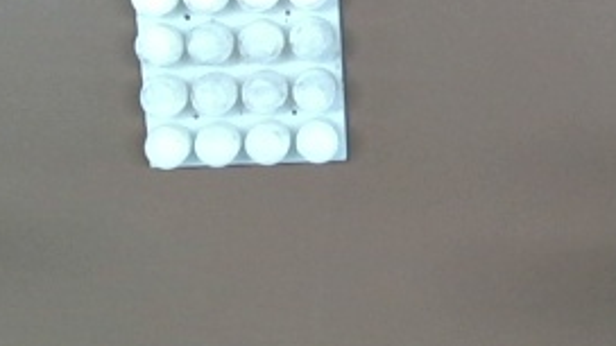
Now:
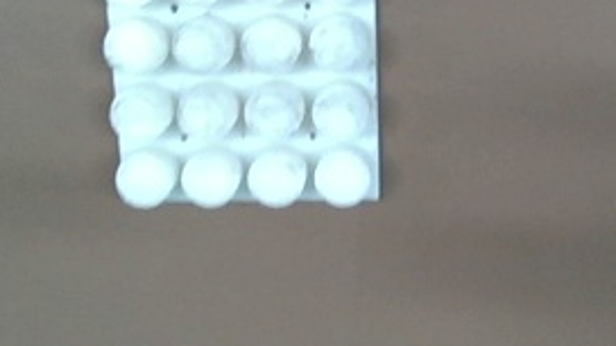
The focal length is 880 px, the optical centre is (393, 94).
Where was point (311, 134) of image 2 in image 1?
[292, 110]
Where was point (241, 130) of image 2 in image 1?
[239, 108]
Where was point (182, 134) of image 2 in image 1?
[194, 113]
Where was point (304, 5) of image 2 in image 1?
[285, 12]
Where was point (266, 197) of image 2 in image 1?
[259, 159]
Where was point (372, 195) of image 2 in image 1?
[341, 156]
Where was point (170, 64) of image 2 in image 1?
[185, 59]
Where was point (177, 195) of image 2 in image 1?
[191, 159]
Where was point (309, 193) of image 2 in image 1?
[292, 155]
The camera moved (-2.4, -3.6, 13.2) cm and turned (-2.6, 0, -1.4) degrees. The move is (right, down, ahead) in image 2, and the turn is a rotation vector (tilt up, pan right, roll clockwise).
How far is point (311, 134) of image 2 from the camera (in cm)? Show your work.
Match in image 1: (292, 110)
Lens distortion: small
Corrected for the turn = (292, 110) rotated by (2.6, 0, 1.4) degrees = (292, 68)
Parallax in y = 68 − 134 = -66 px
Pixels from centre = 68 − 94 = -26 px
Depth = (focal length × move down − pixels from centre × move ahead) ÷ parallax = (880 × (-3.6) − (-26) × 13.2) ÷ (-66) = (-3168 − (-343.2)) ÷ (-66) = -2824.8 ÷ (-66) = 42.8 cm
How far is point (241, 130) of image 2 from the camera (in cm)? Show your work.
Match in image 1: (239, 108)
Lens distortion: small
Corrected for the turn = (239, 108) rotated by (2.6, 0, 1.4) degrees = (239, 64)
Parallax in y = 64 − 130 = -66 px
Pixels from centre = 64 − 94 = -30 px
Depth = (focal length × move down − pixels from centre × move ahead) ÷ parallax = (880 × (-3.6) − (-30) × 13.2) ÷ (-66) = (-3168 − (-396)) ÷ (-66) = -2772 ÷ (-66) = 42.0 cm
